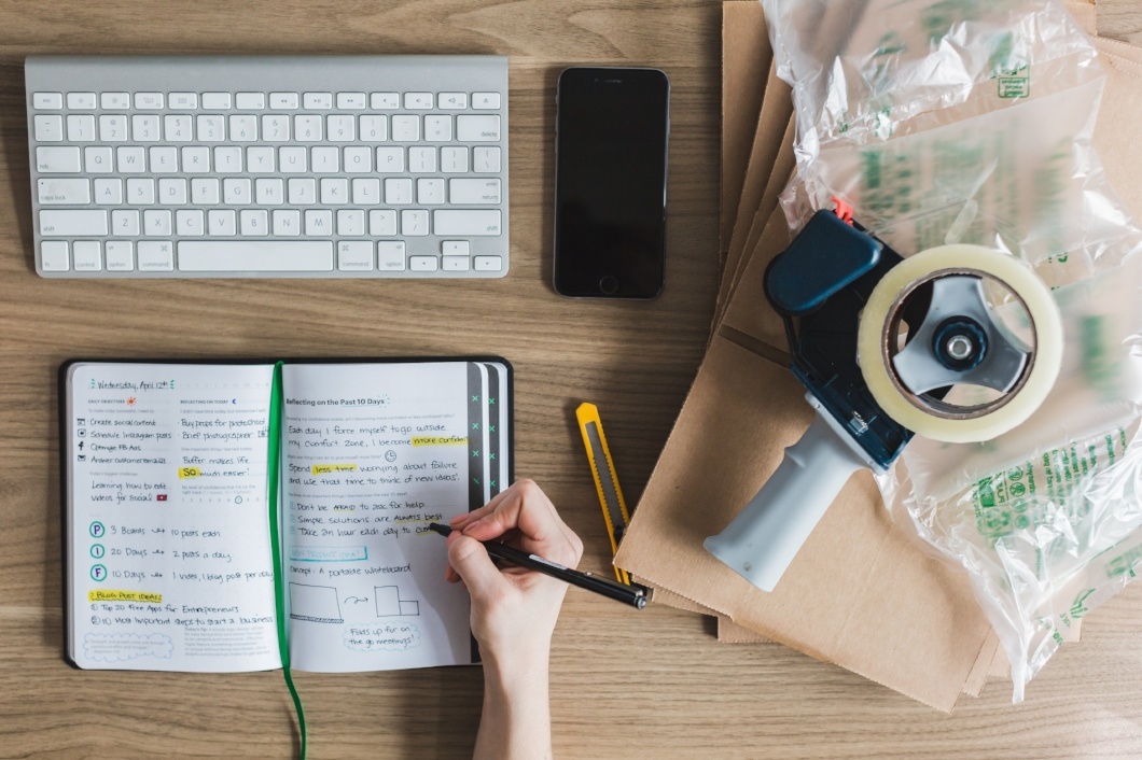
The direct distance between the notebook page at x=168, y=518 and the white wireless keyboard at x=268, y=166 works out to 22.1 centimeters.
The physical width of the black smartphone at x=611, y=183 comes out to 6.4 centimeters.
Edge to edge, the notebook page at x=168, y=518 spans 12.0 centimeters.
